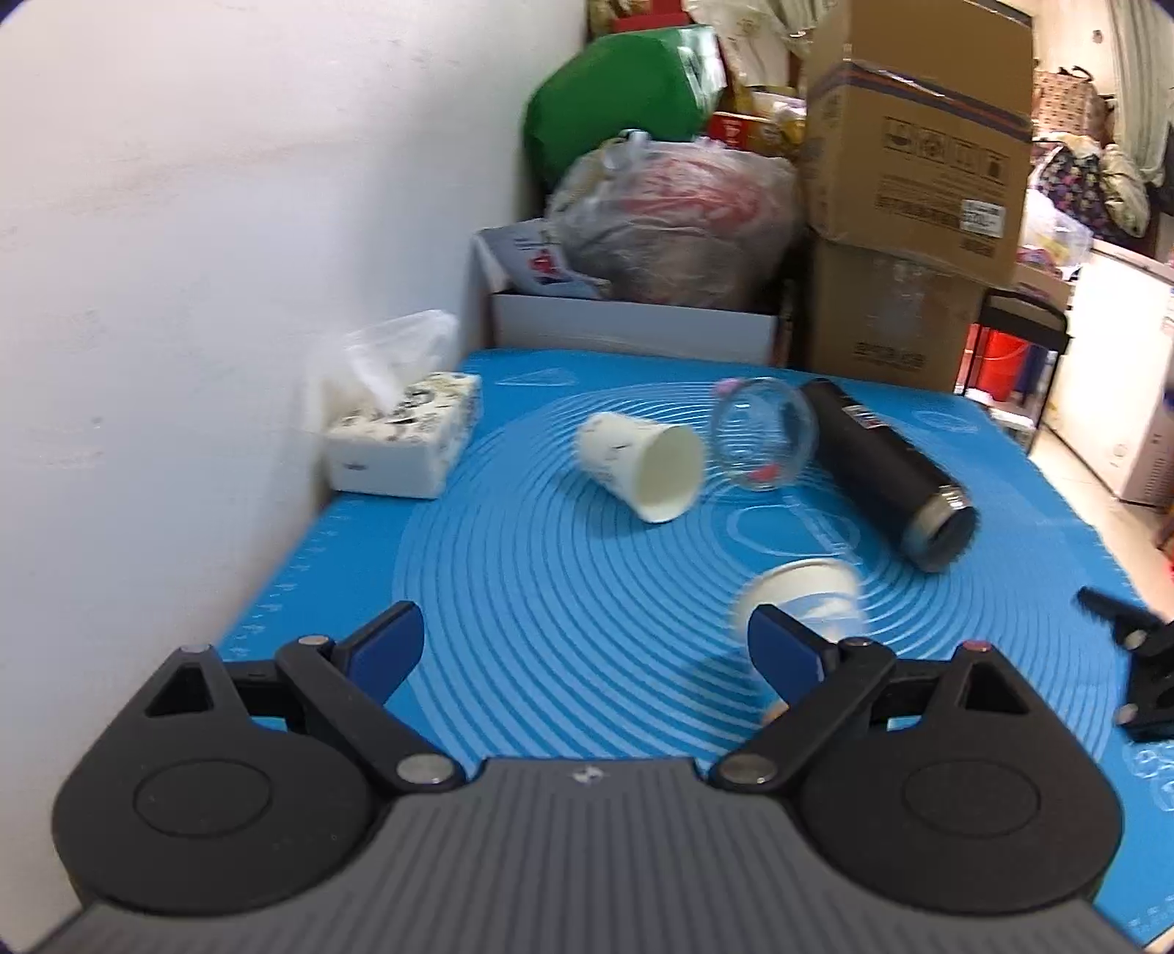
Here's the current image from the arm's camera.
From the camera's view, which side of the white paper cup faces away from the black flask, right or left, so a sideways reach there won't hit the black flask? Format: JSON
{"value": "left"}

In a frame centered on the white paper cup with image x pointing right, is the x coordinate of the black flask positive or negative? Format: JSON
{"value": "positive"}

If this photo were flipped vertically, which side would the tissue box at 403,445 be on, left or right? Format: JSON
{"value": "left"}

